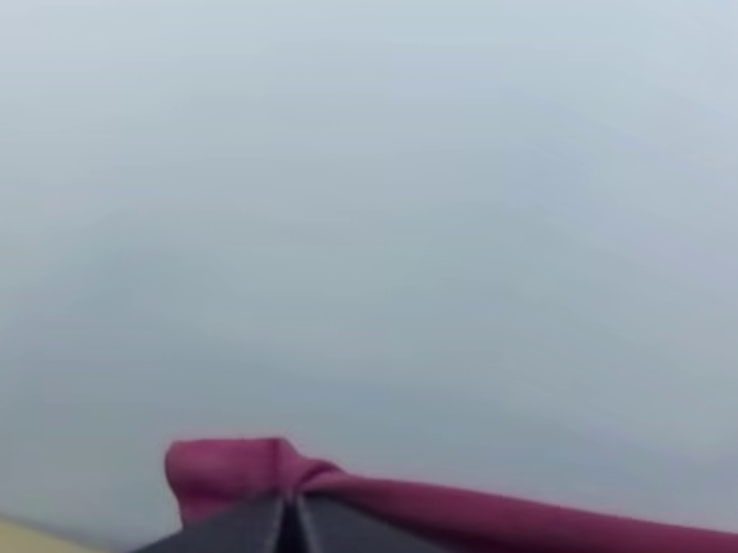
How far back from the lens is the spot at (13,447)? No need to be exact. About 502mm.
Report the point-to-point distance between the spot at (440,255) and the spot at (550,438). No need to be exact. About 216mm.
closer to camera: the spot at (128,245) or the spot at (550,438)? The spot at (128,245).
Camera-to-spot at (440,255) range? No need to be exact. About 479mm.
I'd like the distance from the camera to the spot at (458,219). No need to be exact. About 469mm.
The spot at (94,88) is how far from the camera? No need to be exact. About 402mm.
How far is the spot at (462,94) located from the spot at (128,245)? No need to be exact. About 274mm.
